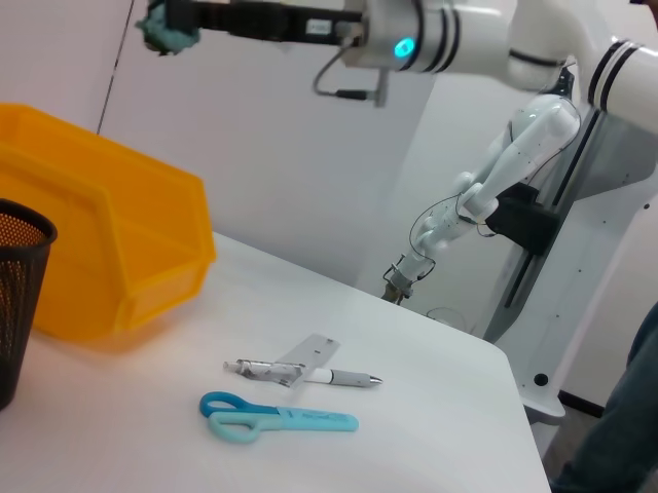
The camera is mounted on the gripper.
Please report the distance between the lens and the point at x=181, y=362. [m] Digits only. 0.476
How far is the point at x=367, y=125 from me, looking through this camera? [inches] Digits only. 32.0
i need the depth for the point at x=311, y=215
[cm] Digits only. 84.8
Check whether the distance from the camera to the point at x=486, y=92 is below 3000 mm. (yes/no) Yes.
